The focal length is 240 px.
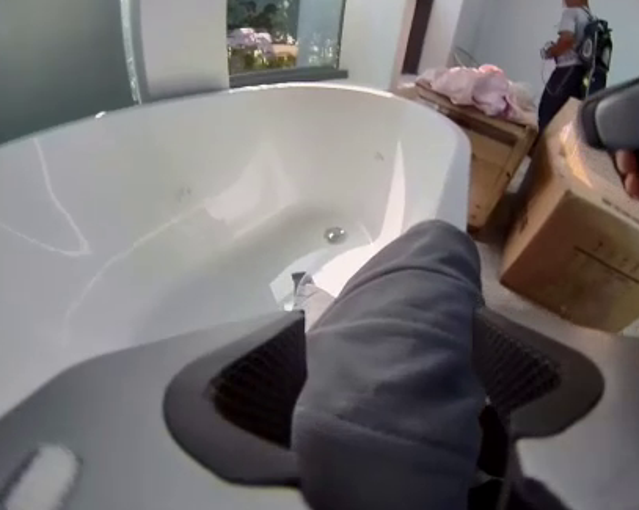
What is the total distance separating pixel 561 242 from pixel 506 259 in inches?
9.48

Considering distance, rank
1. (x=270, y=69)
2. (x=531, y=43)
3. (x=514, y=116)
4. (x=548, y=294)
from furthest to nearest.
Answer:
(x=531, y=43) → (x=270, y=69) → (x=548, y=294) → (x=514, y=116)

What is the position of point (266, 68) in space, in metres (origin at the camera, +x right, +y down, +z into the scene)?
(-0.282, -0.780, 0.846)

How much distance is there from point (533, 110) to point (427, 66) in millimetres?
1055

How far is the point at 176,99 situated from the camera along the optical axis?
0.428 metres

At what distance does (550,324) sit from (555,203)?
1.520 feet

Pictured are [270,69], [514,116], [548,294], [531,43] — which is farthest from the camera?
[531,43]

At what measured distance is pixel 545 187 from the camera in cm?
52.0

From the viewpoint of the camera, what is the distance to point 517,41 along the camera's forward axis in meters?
1.231

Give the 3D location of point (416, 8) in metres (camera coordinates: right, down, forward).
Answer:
(0.572, -1.714, 0.986)

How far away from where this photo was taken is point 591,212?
1.153 ft

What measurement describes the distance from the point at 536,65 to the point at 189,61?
3111 mm

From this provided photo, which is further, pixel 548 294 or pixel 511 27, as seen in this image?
pixel 511 27

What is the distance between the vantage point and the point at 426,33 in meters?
1.104

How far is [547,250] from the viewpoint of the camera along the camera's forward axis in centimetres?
50.9

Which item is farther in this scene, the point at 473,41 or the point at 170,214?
the point at 473,41

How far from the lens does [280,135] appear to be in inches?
24.72

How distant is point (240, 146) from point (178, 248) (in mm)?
301

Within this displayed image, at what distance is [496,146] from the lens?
54.5cm

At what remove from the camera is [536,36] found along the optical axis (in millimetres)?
1063

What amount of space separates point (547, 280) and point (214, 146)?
3.469 ft

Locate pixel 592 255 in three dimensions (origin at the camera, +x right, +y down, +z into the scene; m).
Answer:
(0.758, 0.056, 0.401)

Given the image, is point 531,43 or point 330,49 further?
point 531,43
